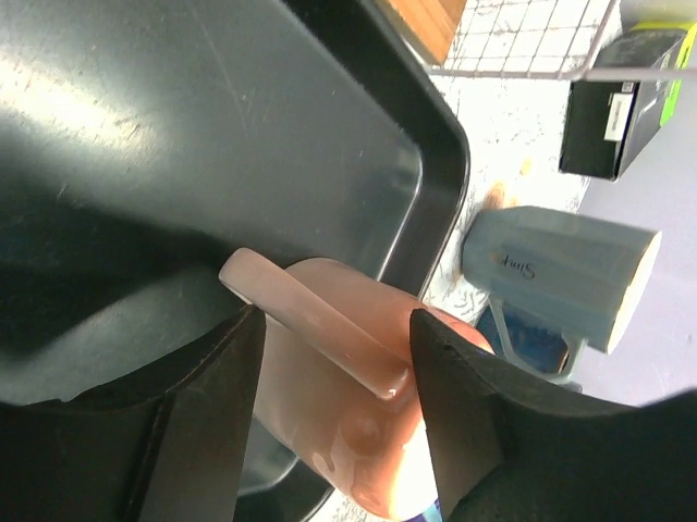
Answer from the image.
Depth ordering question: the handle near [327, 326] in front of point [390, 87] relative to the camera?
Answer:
yes
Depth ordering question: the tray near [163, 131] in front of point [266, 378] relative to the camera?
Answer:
yes
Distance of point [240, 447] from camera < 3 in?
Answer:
no
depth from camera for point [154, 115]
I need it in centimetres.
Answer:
13.4 cm
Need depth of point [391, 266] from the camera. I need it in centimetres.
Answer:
25.3 cm
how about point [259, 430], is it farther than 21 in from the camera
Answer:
no
